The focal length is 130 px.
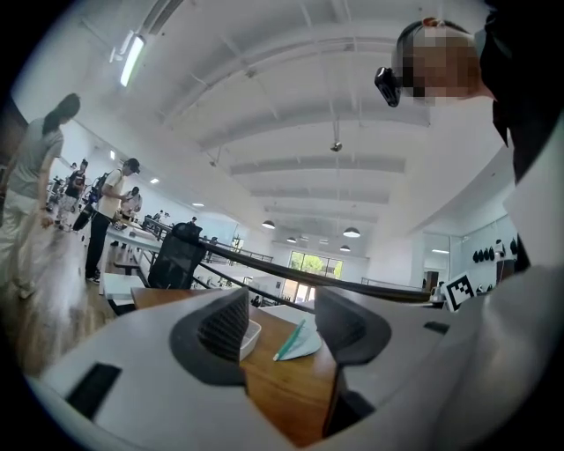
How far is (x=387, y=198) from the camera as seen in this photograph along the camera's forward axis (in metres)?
3.656

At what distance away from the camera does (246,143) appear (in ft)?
10.151

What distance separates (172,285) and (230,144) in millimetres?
3582

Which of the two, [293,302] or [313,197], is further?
[313,197]

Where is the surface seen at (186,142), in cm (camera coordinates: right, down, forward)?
(-281.1, -236.7, 304.7)

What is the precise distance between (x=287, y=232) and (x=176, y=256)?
206.02 inches

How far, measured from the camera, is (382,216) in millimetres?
4172

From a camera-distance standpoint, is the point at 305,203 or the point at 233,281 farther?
the point at 305,203

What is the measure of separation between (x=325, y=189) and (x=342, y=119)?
8.625 ft

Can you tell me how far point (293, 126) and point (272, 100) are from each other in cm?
62.1

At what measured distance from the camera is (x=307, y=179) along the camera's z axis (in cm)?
404.4

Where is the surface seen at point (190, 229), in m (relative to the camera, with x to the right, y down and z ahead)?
(-0.859, 0.066, 1.106)

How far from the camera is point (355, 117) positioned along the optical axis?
1.738 metres

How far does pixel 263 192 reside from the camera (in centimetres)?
532.3

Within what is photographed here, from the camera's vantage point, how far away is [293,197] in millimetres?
4885

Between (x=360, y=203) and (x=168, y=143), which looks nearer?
(x=168, y=143)

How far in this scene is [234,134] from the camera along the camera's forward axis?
9.279ft

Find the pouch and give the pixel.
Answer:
(300,341)
